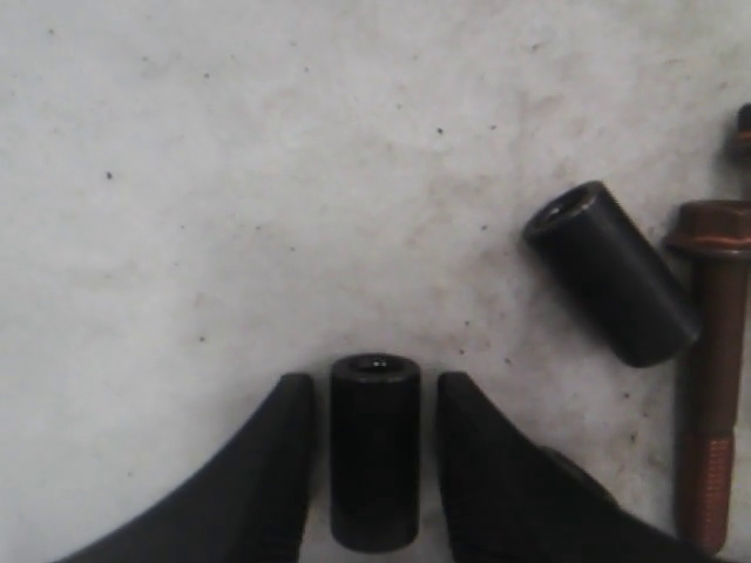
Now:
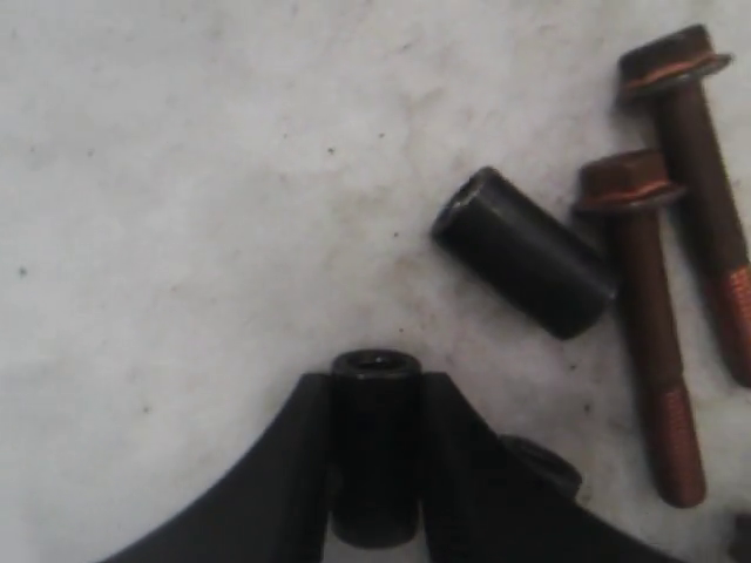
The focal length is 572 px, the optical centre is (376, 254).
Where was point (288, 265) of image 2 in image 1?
[372, 234]
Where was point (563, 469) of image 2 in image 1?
[599, 488]
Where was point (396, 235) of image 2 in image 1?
[484, 228]
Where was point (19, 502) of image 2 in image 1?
[50, 410]
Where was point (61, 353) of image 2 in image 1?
[131, 270]
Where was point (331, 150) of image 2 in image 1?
[440, 131]
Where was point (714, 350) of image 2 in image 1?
out of view
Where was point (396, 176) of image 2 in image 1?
[497, 171]
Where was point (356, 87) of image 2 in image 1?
[480, 75]
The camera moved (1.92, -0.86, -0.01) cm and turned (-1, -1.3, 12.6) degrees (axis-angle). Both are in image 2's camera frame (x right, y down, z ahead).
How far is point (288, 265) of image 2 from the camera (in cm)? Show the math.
In image 1: (372, 234)
Lens distortion: small
Without the rotation = (372, 234) rotated by (1, 1.3, -12.6) degrees = (380, 224)
Disparity in x = 380 - 288 = 92 px
Pixels from centre = 380 - 376 = 4 px
Depth = (focal length * move right - pixels from centre * move ahead) / disparity = (572 * 1.92 - 4 * (-0.01)) / 92 = (1098.24 - (-0.04)) / 92 = 1098.28 / 92 = 11.9 cm
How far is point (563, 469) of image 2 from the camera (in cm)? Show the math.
In image 1: (599, 488)
Lens distortion: small
Without the rotation = (599, 488) rotated by (1, 1.3, -12.6) degrees = (658, 423)
Disparity in x = 658 - 563 = 95 px
Pixels from centre = 658 - 376 = 282 px
Depth = (focal length * move right - pixels from centre * move ahead) / disparity = (572 * 1.92 - 282 * (-0.01)) / 95 = (1098.24 - (-2.82)) / 95 = 1101.06 / 95 = 11.6 cm
